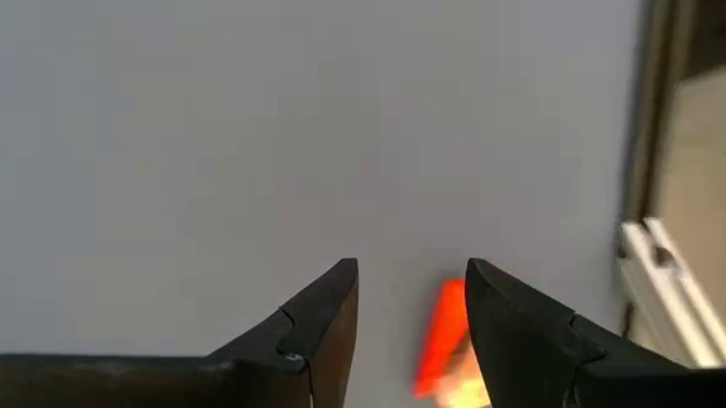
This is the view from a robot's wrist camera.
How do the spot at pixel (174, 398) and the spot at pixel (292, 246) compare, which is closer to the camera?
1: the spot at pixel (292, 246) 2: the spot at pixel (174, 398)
2
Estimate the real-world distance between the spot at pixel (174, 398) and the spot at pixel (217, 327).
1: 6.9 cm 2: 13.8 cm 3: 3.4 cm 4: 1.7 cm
2
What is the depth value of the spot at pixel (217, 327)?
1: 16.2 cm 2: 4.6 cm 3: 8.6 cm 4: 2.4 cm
1
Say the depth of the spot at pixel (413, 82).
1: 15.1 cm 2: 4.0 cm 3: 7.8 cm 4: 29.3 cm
1
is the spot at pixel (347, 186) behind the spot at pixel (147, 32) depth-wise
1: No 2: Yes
2
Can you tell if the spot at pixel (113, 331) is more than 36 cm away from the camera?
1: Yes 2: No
2
